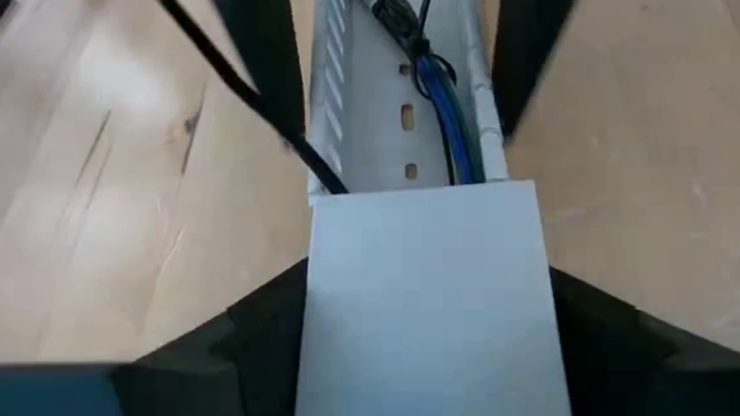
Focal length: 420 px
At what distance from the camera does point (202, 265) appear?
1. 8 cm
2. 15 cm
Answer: 2
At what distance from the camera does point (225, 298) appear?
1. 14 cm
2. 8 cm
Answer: 1
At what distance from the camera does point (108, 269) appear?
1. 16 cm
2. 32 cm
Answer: 1
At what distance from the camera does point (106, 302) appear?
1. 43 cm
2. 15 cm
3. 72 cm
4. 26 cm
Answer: 2
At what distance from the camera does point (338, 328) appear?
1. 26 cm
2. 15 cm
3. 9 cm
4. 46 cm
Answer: 3
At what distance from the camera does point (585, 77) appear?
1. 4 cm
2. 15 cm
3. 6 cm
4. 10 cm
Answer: 2
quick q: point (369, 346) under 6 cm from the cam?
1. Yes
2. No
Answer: 2
